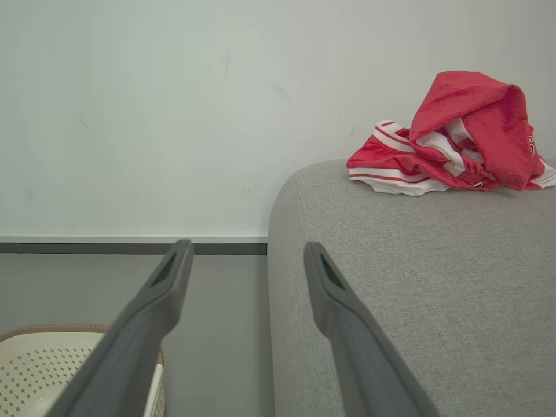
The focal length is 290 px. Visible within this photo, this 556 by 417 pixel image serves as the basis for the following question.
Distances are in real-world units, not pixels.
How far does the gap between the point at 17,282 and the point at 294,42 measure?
892 mm

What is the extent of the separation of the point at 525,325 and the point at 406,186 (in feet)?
0.623

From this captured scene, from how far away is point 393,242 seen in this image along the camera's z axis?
11.77 inches

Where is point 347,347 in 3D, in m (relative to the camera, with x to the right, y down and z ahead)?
(0.017, 0.034, 0.066)

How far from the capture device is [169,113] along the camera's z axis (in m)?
0.597

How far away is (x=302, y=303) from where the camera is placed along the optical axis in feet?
0.942

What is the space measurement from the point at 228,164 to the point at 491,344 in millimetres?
574

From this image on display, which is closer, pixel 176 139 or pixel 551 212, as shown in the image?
pixel 551 212

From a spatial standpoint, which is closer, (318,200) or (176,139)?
(318,200)

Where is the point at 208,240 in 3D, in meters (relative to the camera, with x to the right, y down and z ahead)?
(-0.195, 0.087, 0.759)

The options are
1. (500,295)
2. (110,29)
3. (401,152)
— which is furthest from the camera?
(110,29)

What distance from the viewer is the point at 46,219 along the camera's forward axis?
705mm

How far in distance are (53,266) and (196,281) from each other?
1.383ft

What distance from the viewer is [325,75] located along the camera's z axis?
22.97 inches

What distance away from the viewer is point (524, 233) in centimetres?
29.3

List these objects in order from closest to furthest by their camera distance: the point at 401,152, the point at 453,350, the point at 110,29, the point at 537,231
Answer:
1. the point at 453,350
2. the point at 537,231
3. the point at 401,152
4. the point at 110,29

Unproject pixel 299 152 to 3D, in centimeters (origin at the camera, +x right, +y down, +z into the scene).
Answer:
(4.6, -12.8, 66.2)

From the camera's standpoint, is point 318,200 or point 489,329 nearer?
point 489,329

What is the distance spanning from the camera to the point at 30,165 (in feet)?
2.053

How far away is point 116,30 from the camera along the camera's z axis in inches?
20.21

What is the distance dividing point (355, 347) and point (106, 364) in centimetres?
5.6

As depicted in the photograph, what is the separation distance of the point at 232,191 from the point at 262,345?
1.200 feet

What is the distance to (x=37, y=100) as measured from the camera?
559 mm
